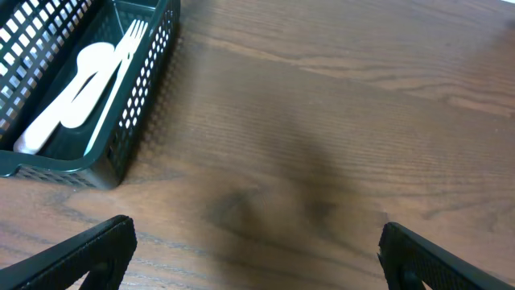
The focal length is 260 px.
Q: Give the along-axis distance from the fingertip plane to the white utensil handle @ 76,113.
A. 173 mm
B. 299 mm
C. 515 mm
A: A.
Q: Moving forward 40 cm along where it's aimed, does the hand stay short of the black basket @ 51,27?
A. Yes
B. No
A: B.
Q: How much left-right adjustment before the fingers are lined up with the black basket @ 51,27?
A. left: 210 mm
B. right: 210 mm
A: A.
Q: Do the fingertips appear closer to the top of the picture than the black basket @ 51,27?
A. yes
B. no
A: B.
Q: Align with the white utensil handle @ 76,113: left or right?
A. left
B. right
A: A.
